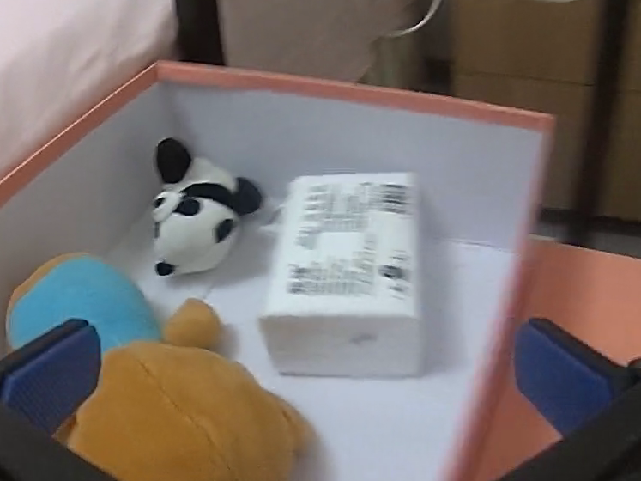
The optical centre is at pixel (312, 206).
Prompt: Roughly where is the white tissue pack relative to the camera, in mm? Use x right, y down, z forward for the axes and give x, y, z.
Response: (24, 57, 349)

Prompt: Could you estimate the x, y, z coordinates of the panda plush relative to the camera? I'd like them in mm, and the axes are x right, y down, z forward.
Response: (-69, 26, 415)

